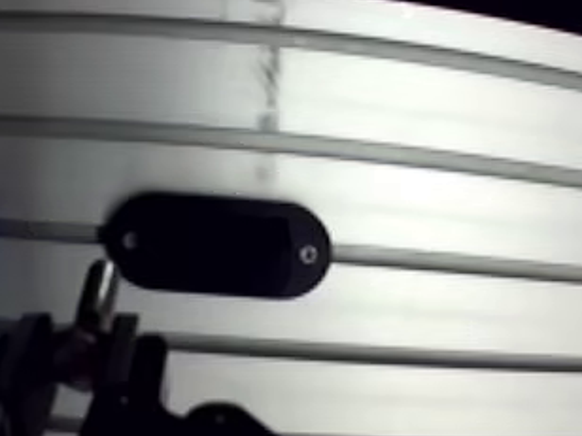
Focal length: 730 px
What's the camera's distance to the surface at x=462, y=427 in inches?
Roughly 14.6in.
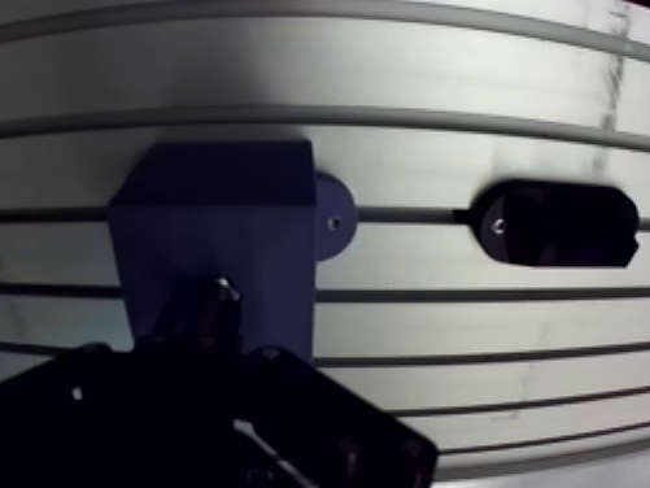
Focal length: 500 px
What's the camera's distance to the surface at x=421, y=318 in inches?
Roughly 11.1in.
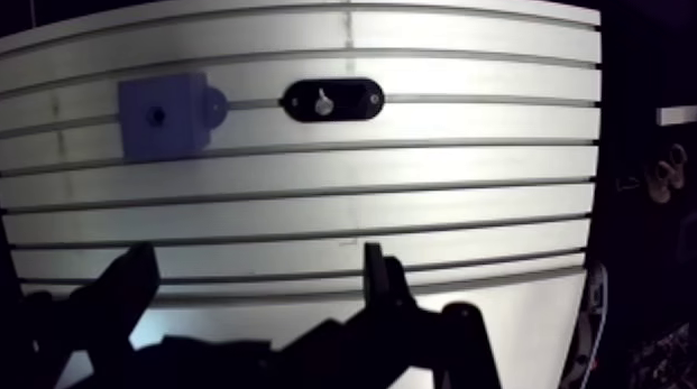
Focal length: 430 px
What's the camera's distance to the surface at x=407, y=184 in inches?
Roughly 19.2in.
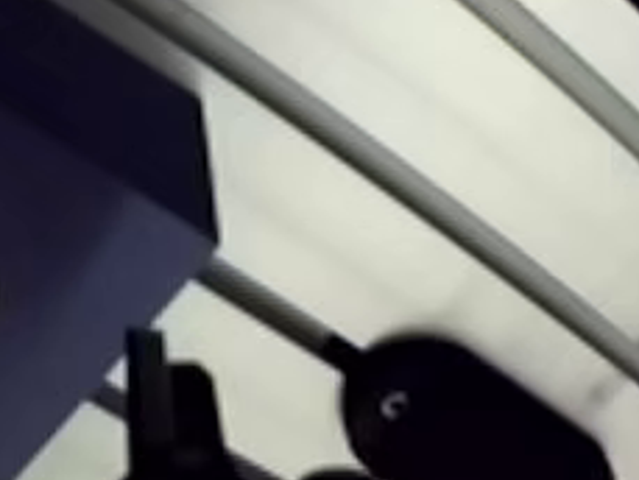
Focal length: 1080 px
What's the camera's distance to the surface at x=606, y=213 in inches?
Roughly 11.4in.
